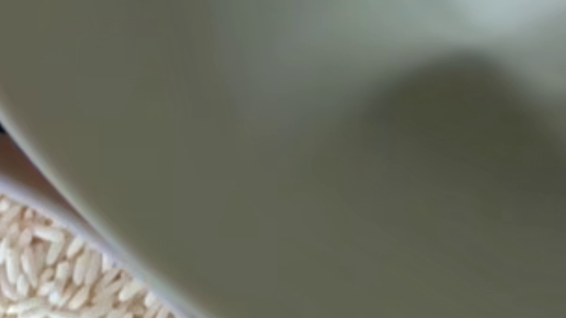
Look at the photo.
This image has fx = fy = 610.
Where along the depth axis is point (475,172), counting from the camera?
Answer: Somewhere near 94 millimeters.
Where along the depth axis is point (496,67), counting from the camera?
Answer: Somewhere near 100 millimeters.
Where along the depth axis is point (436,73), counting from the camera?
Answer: Somewhere near 98 millimeters.
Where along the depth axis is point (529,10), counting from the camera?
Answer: Somewhere near 98 millimeters.
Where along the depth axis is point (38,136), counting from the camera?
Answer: Somewhere near 62 millimeters.
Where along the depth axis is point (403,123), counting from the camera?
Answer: Somewhere near 94 millimeters.
